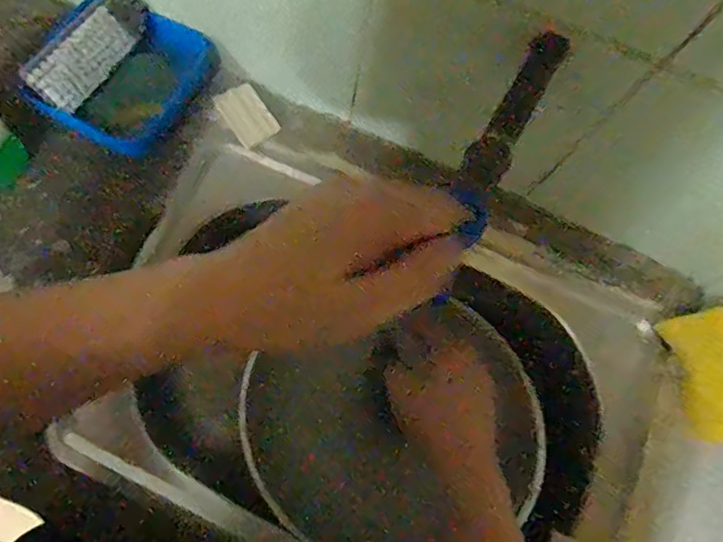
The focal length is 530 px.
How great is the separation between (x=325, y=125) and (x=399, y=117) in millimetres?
80

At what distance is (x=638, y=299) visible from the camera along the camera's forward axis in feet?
1.848

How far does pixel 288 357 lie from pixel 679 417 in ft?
1.205

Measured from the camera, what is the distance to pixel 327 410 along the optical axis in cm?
54.3

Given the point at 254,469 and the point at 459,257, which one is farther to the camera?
the point at 459,257

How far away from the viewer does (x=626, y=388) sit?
55.2 cm

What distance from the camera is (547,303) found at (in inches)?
22.67

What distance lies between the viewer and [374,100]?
53.9cm

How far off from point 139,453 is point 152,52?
40.3 centimetres

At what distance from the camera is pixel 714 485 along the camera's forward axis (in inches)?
20.70

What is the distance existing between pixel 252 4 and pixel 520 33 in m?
0.259

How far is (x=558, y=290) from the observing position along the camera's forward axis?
575 mm

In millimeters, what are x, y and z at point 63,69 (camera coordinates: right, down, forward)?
(-286, -194, 472)

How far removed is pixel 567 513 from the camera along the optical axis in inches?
20.71

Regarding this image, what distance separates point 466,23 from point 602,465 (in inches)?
16.73

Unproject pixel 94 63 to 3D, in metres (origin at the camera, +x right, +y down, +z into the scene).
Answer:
(-0.264, -0.206, 0.490)

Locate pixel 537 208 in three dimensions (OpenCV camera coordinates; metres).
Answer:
(0.177, -0.066, 0.572)

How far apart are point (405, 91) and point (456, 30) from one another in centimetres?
7.1

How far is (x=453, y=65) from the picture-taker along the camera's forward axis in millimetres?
517

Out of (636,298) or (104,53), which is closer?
(104,53)

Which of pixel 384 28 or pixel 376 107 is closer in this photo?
pixel 384 28
